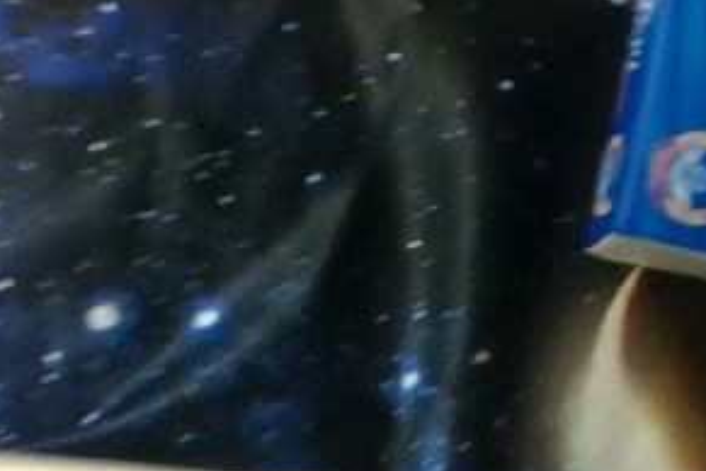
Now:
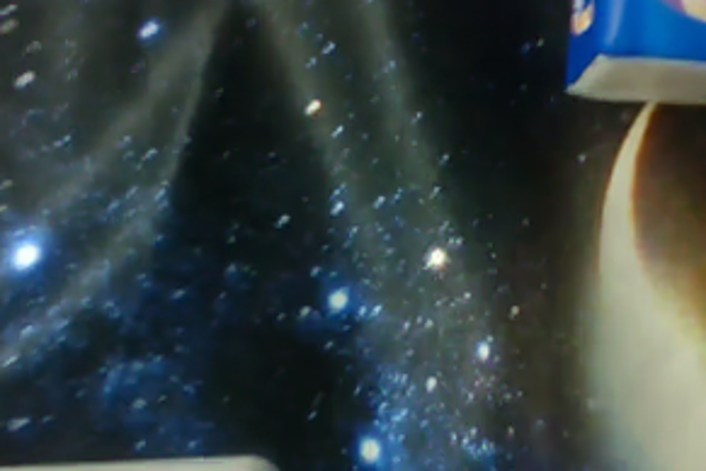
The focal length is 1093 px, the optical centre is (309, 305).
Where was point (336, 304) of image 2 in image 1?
[408, 382]
